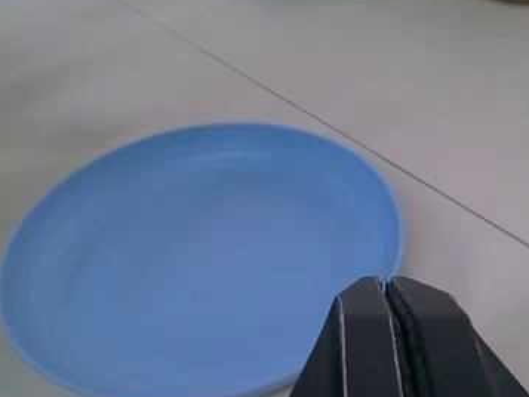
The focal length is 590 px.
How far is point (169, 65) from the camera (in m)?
0.470
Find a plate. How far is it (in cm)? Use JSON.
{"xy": [177, 274], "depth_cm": 29.2}
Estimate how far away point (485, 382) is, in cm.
6.7
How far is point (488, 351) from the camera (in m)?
0.073
